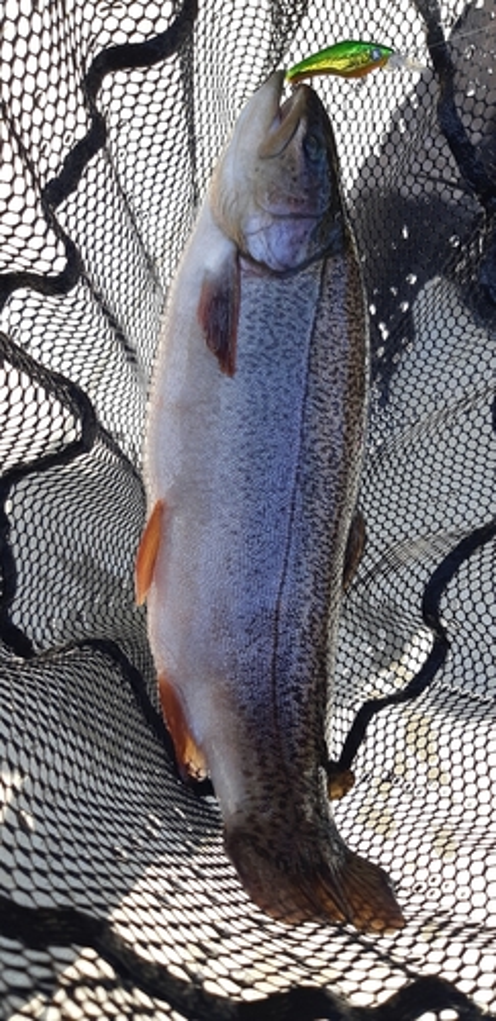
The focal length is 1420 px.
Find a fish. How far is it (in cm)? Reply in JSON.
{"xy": [264, 507], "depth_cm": 75.5}
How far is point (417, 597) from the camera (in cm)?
92.2
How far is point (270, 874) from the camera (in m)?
0.709
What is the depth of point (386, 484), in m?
0.966
